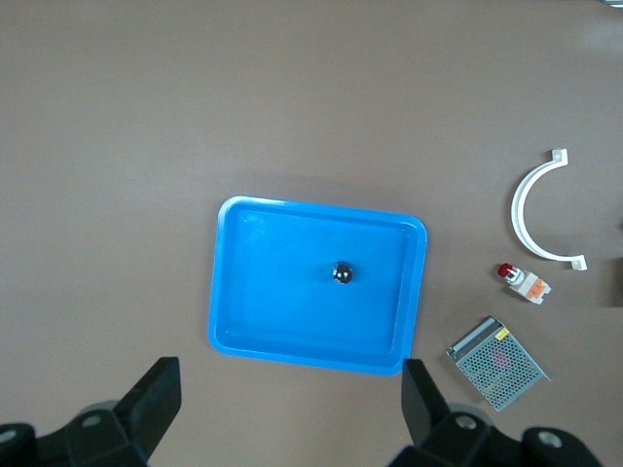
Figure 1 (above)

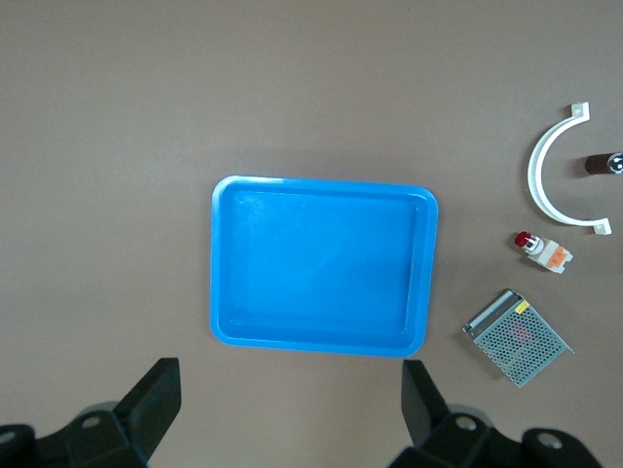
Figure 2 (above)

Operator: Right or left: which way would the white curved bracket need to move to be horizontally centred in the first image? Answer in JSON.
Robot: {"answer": "left"}
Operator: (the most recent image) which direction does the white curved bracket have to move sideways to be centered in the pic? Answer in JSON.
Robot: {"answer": "left"}
